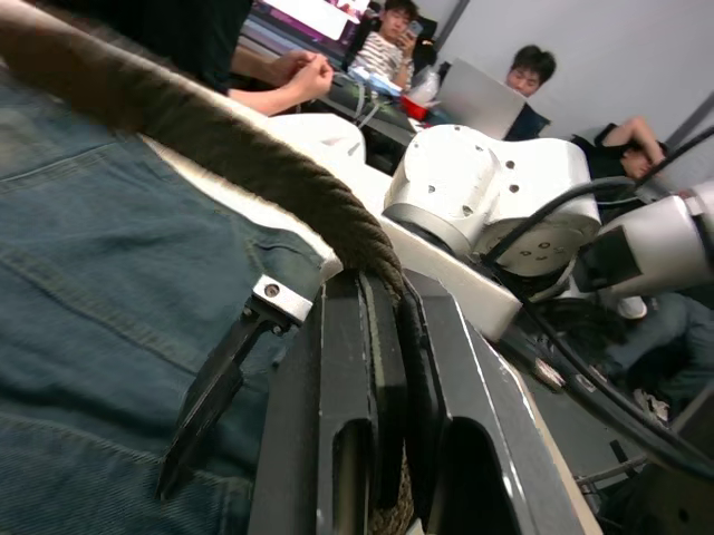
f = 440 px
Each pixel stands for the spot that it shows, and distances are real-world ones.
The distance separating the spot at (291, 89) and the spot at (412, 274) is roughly 38 inches.
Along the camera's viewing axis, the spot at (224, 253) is 13 inches out.
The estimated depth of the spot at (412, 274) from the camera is 3 inches.
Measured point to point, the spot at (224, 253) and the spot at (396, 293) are 11 inches apart.
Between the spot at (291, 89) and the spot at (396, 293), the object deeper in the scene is the spot at (291, 89).
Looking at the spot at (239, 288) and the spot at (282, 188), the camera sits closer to the spot at (282, 188).
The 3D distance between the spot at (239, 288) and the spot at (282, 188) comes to 9 inches.
